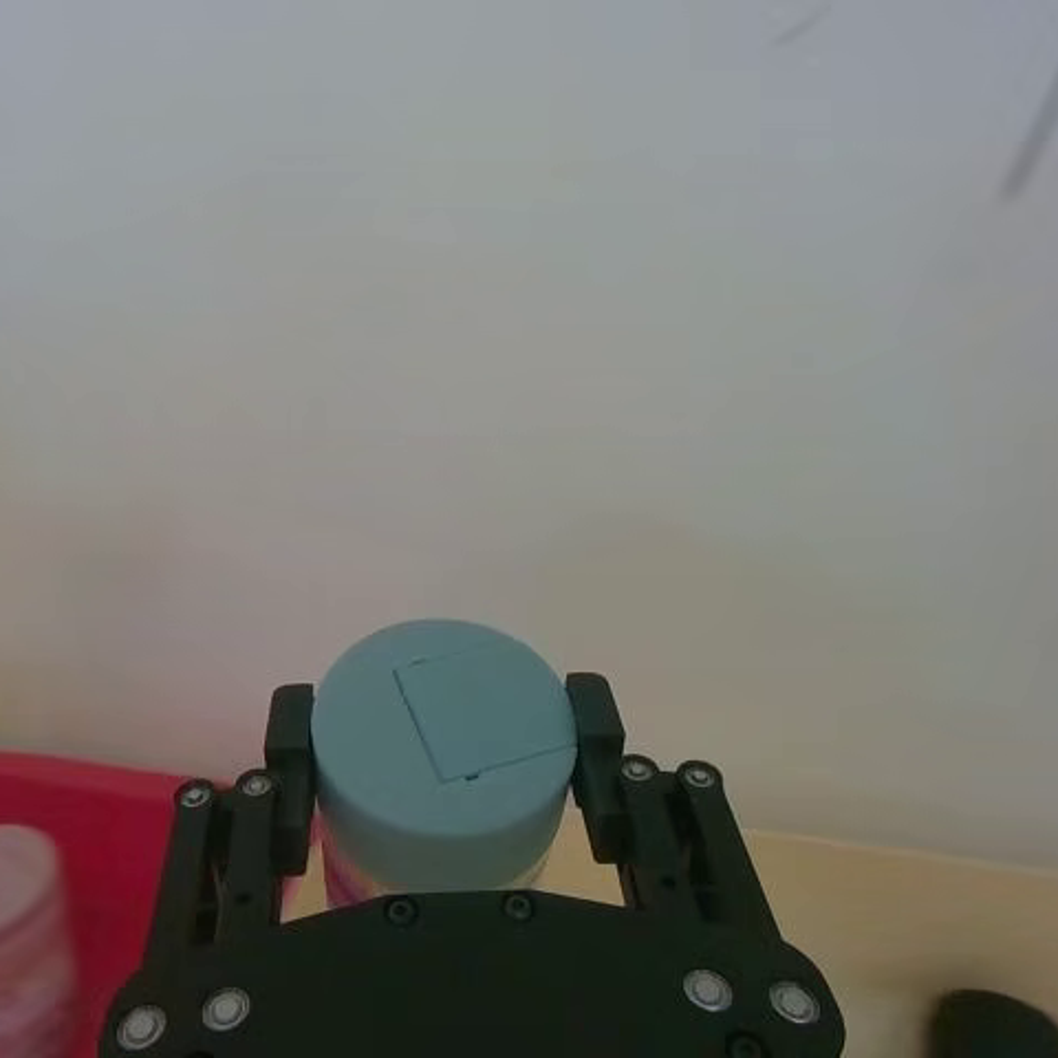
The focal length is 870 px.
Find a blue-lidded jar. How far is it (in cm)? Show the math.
Location: (444, 721)
Edge pixels: (318, 768), (574, 745)
Size in the image = sqrt((574 - 318)^2 + (768 - 745)^2) = 257 px
True size: about 4.6 cm
Distance from the camera = focal length * true size / size in the image = 870 * 4.6 / 257 = 15.6 cm
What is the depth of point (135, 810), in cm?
34.9
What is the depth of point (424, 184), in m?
0.294
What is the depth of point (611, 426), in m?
0.322
